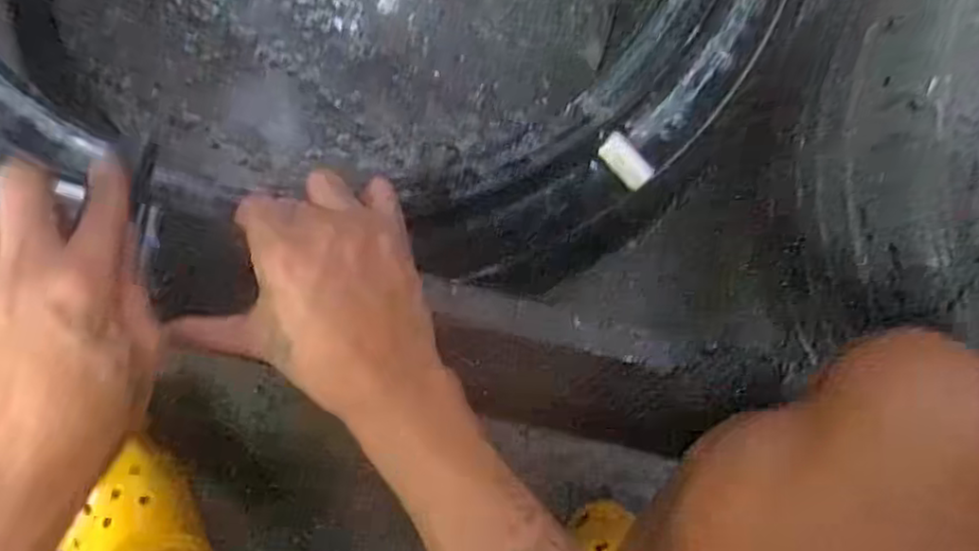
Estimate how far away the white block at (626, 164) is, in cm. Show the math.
Edges: (605, 139), (645, 184)
True span ≈ 3.5 cm
Apparent span = √((645 − 605)² + (184 − 139)²) = 60 px
Focal length ≈ 690 px
Distance = focal length × true span / apparent span = 690 × 3.5 / 60 = 40.2 cm
